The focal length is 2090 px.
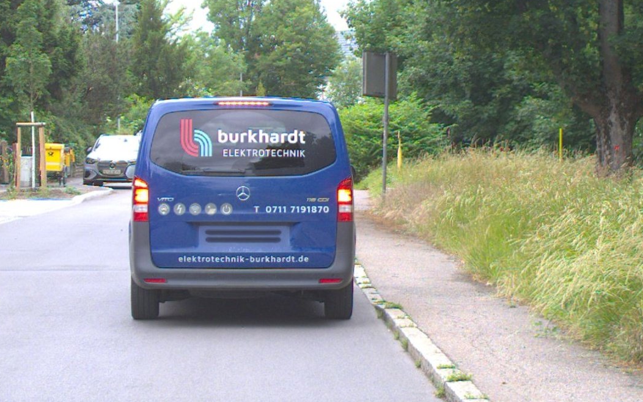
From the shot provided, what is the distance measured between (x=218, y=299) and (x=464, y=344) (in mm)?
2516

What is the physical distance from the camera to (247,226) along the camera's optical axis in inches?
642

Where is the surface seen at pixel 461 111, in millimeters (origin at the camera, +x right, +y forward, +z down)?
(4901, 73521, -3108)

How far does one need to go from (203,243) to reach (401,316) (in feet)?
7.11

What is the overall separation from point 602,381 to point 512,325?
387 cm

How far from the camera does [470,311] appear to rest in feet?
58.3

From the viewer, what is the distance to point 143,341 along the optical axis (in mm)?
15963

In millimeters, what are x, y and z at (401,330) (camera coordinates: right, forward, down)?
(635, 16770, 1023)

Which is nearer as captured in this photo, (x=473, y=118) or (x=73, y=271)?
(x=73, y=271)

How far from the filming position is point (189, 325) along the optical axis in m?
17.2

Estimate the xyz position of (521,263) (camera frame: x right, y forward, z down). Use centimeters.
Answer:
(186, 1956, 57)

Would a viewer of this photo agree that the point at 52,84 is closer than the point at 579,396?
No

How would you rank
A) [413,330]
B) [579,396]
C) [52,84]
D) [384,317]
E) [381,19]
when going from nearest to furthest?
1. [579,396]
2. [413,330]
3. [384,317]
4. [52,84]
5. [381,19]

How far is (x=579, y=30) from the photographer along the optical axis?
3753 centimetres

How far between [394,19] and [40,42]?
89.7 feet

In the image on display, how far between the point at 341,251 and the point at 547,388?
14.4ft

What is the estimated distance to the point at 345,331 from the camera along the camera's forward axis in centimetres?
1670

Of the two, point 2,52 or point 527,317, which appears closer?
point 527,317

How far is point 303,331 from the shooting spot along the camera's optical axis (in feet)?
54.5

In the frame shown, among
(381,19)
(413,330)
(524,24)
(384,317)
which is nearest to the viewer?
(413,330)

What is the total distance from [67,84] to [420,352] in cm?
5086

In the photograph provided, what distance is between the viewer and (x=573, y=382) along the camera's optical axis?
492 inches

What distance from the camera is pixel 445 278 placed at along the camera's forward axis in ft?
74.4
